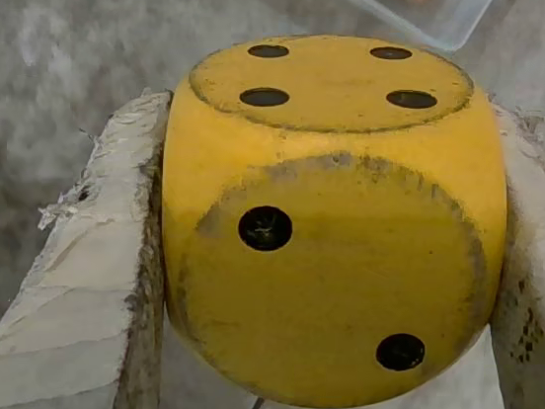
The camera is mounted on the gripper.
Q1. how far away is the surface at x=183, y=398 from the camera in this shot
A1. 571 millimeters

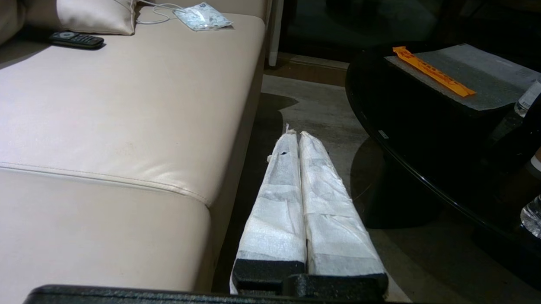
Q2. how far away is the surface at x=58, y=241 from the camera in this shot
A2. 319 millimeters

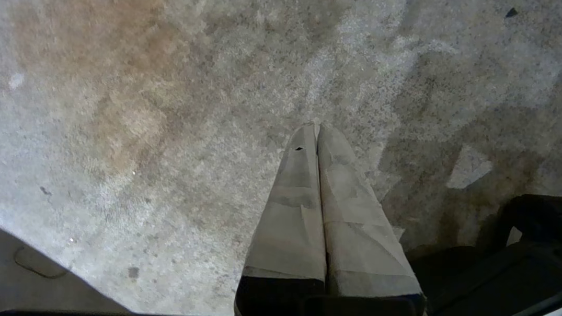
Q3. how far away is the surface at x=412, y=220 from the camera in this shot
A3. 514 millimeters

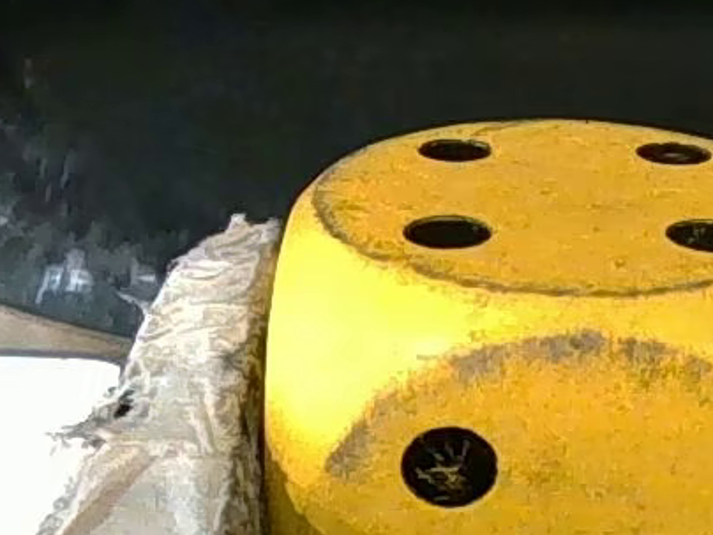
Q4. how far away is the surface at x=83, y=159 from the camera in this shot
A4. 342 millimeters

